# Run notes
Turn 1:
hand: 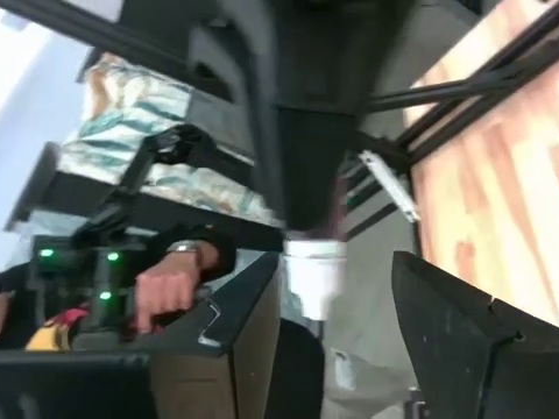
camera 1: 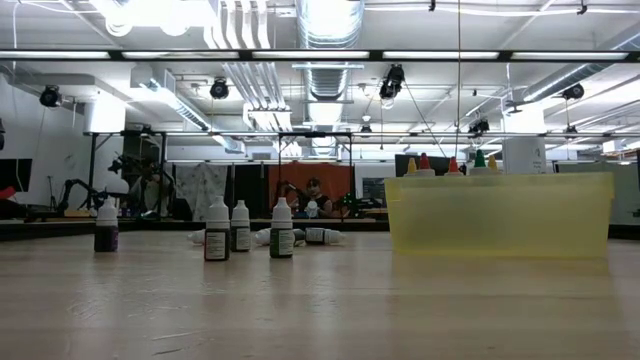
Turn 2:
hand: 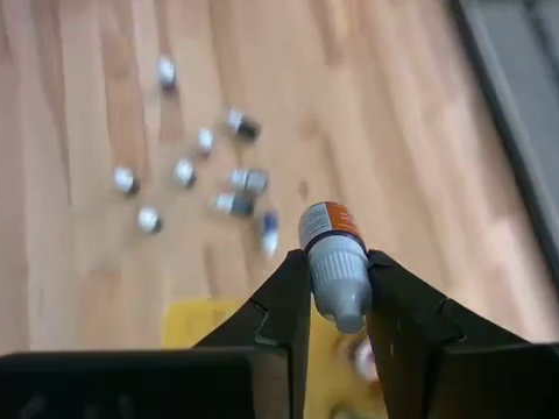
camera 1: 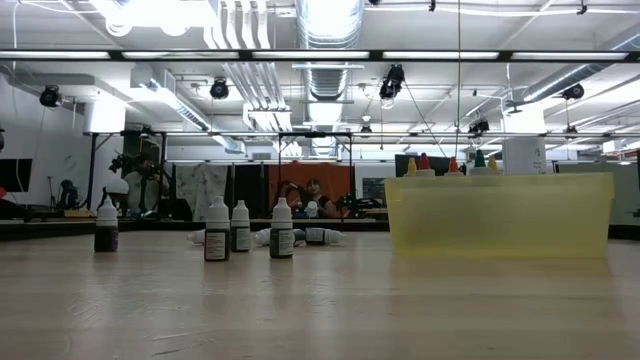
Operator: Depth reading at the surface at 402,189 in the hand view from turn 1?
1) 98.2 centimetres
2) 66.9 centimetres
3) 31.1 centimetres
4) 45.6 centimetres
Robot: 2)
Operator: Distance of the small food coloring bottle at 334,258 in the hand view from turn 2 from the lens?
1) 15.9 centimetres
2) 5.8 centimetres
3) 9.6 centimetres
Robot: 3)
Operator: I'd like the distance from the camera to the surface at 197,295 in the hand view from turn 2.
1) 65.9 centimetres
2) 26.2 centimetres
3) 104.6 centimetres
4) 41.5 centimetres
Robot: 4)
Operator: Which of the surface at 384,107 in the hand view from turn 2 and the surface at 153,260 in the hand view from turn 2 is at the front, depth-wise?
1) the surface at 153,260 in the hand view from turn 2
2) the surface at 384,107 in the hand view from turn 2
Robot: 1)
